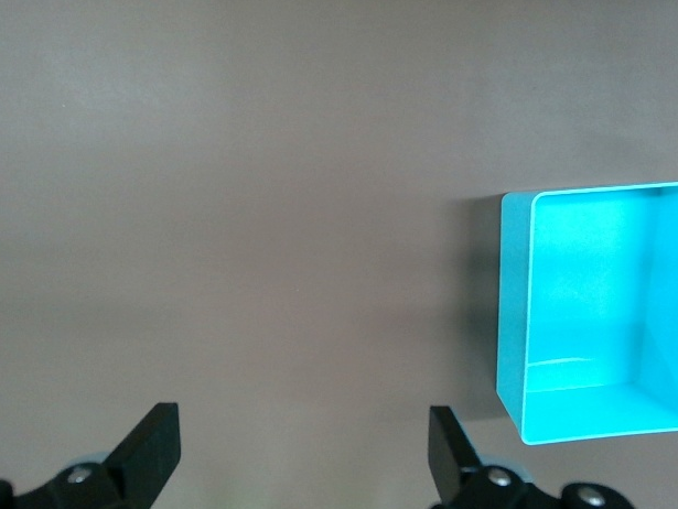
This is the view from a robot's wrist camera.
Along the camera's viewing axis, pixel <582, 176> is 57 cm out.
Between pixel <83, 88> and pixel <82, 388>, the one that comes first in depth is pixel <83, 88>.
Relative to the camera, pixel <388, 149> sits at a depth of 54 cm.
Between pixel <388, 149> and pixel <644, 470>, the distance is 66 cm.
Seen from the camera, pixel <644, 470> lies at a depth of 68 cm.
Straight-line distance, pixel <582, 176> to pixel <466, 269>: 19 cm.
